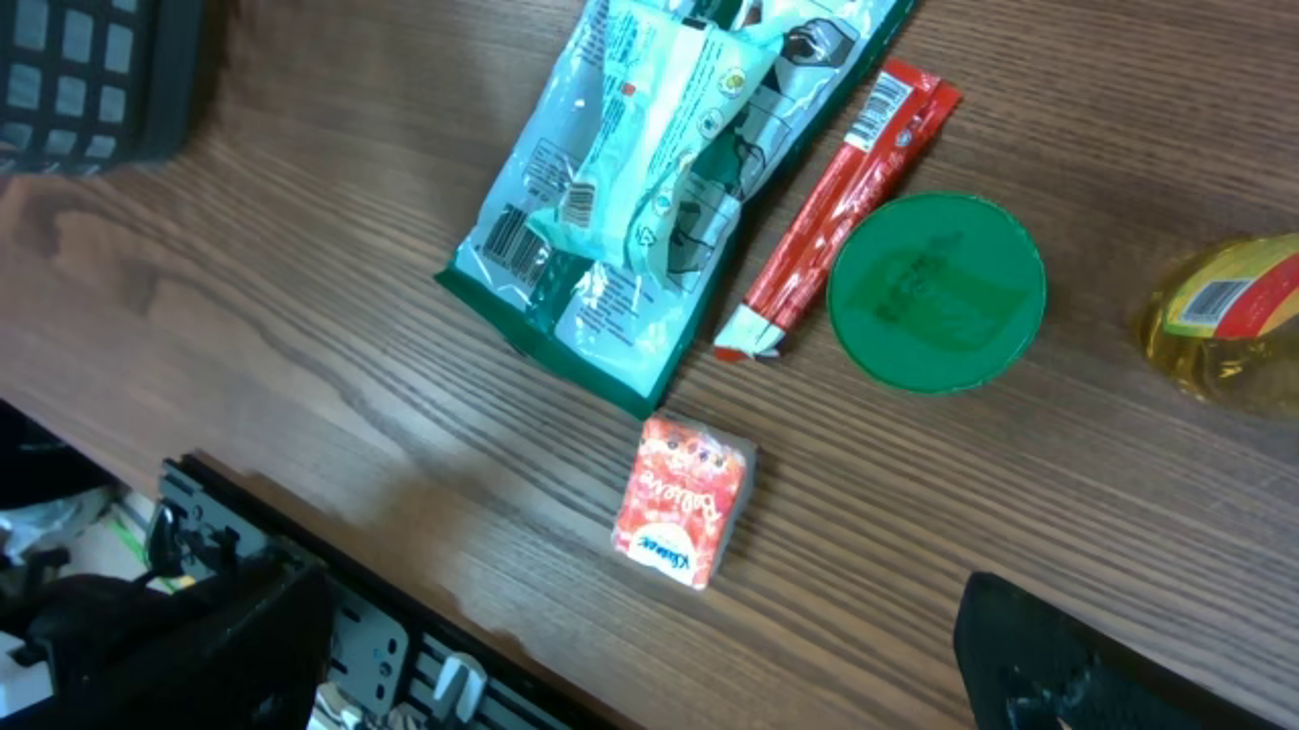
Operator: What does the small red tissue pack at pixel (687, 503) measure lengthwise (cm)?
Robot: roughly 7.8 cm
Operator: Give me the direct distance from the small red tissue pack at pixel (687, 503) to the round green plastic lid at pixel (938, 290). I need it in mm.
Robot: roughly 158 mm
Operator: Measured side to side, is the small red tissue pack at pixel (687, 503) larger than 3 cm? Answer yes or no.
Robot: yes
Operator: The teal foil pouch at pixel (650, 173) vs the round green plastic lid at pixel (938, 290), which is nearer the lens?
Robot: the round green plastic lid
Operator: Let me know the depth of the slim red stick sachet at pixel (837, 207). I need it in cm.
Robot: roughly 28.7 cm
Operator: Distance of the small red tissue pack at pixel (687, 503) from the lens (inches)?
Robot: roughly 12.4 in
